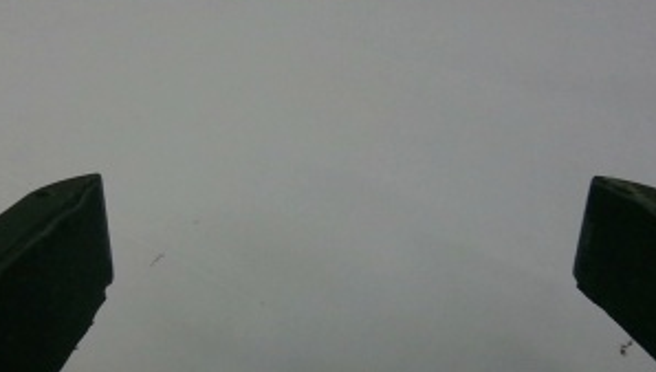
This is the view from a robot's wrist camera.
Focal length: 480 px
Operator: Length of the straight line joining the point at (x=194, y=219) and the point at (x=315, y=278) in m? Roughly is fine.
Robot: Looks like 0.05 m.
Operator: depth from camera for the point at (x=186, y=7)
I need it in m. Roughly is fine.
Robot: It's roughly 0.28 m from the lens.
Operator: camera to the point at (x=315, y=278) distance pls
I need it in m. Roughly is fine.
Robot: The point at (x=315, y=278) sits about 0.16 m away.
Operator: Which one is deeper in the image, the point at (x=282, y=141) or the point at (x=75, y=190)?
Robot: It would be the point at (x=282, y=141).
